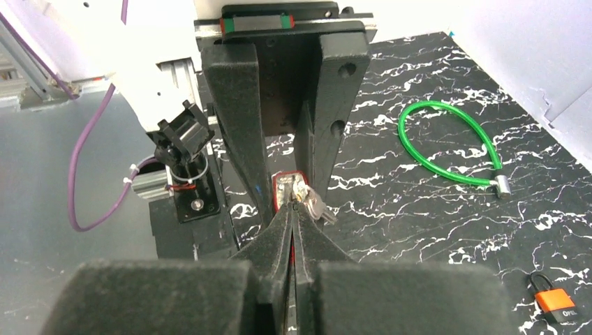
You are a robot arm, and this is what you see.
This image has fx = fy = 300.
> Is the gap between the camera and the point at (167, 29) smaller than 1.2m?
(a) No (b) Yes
(b)
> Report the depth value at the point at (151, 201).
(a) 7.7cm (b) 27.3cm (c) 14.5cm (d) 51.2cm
(d)
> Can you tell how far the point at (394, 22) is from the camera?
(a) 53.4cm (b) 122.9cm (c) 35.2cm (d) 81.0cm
(d)
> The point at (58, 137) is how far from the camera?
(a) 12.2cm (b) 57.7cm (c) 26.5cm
(b)
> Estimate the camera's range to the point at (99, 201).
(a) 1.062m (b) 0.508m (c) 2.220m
(b)
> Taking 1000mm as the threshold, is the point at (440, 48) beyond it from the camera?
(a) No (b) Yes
(a)
